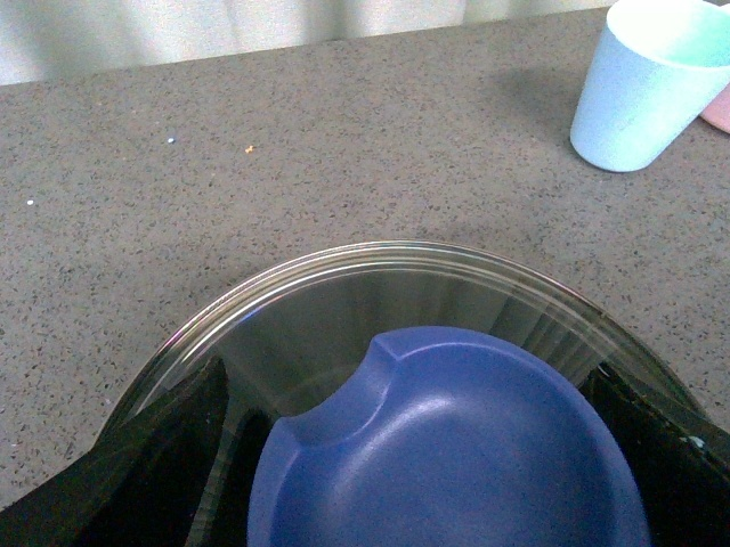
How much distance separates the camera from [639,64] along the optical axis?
0.783ft

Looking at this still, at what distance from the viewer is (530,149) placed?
309mm

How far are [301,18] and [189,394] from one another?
36.5 cm

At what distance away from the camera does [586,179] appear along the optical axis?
0.29m

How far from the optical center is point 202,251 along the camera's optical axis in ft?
0.84

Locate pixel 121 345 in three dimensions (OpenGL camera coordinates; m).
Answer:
(-0.119, -0.032, -0.222)

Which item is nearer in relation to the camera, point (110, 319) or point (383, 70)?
point (110, 319)

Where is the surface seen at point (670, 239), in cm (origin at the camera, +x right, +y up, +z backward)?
(18.1, 2.4, -26.6)

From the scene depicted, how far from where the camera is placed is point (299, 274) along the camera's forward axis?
0.14 metres

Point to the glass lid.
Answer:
(342, 296)

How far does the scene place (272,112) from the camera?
32.8 cm

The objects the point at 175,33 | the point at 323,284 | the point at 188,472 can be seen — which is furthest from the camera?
the point at 175,33

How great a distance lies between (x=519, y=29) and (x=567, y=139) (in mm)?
153

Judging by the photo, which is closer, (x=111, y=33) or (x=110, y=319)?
(x=110, y=319)

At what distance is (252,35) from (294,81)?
0.06m

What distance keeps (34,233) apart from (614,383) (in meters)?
0.30

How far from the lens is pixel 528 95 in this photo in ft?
1.13

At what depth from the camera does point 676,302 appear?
0.790 ft
